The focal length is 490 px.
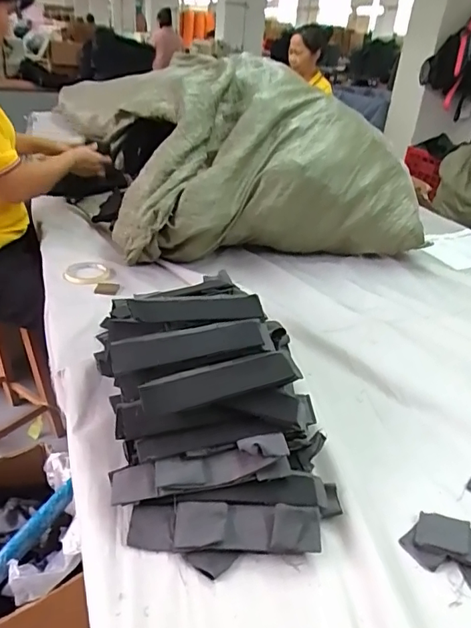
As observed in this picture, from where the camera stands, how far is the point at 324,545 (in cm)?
51.5

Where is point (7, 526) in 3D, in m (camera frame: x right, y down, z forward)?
(-0.500, 0.465, 1.070)

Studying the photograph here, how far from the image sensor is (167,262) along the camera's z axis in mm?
1094

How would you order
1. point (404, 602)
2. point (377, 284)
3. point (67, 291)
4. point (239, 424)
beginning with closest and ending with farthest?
point (404, 602), point (239, 424), point (67, 291), point (377, 284)

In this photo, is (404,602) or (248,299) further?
(248,299)

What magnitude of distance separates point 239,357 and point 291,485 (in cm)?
15.6

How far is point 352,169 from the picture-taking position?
110.5 cm

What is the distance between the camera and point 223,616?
45.0cm

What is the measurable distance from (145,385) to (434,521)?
35.4 centimetres

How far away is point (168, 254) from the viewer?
1.076 m

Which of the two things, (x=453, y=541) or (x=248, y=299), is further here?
(x=248, y=299)

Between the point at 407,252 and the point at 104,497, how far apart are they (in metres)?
0.938

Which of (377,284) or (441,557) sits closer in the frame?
(441,557)

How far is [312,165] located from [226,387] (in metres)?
0.659

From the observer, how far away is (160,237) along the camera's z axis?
1027mm

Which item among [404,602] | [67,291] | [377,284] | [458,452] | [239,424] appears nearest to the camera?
[404,602]

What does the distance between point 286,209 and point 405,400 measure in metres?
0.530

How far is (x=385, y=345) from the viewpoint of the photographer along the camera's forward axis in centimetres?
88.3

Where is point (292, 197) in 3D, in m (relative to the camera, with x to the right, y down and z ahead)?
(0.127, -0.258, 1.087)

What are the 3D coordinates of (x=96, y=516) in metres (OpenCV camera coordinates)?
(-0.154, 0.225, 0.543)

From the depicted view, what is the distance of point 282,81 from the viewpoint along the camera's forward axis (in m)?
1.186

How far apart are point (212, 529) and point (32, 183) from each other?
3.034 feet

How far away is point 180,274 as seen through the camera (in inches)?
42.54
